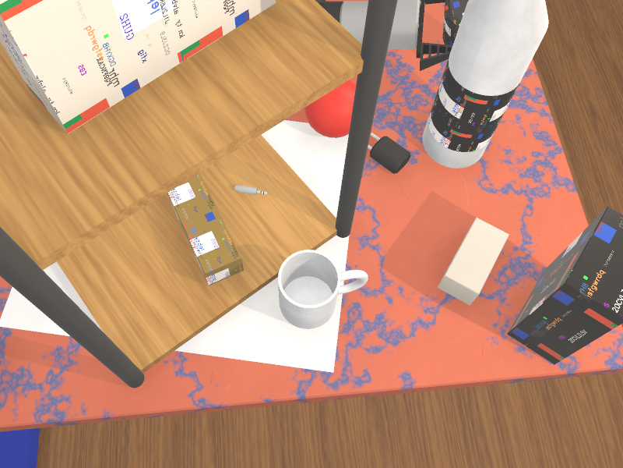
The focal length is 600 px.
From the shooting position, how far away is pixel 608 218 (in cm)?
60.1

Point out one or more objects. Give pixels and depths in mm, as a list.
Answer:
- box (473, 261): 718 mm
- mug (313, 287): 736 mm
- charger (389, 154): 800 mm

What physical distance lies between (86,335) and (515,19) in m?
0.504

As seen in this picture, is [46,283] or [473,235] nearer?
[46,283]

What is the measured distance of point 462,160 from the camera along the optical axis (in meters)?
0.806

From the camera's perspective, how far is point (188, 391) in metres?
0.681

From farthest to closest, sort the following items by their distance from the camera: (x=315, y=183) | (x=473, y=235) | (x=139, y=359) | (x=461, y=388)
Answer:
(x=461, y=388), (x=315, y=183), (x=473, y=235), (x=139, y=359)

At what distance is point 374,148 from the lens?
2.643ft

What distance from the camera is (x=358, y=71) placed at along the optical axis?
490mm

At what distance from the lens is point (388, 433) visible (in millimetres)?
1465

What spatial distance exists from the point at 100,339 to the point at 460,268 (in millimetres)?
412

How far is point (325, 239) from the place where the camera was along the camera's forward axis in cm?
75.8

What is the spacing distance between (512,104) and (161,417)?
3.581 ft

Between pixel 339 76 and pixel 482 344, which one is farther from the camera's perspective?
pixel 482 344

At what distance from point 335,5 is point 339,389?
0.515 metres

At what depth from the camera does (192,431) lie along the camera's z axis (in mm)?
1452

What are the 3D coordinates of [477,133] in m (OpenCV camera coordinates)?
(0.209, -0.126, 0.752)

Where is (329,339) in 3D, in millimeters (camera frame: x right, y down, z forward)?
(22, 126, 712)
